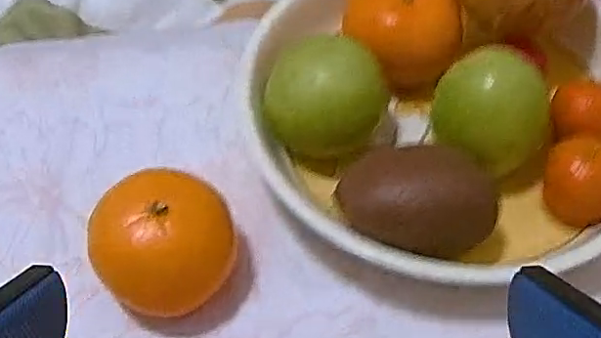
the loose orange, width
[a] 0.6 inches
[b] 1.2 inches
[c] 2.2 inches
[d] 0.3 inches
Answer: c
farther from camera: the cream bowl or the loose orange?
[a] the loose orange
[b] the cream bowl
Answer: b
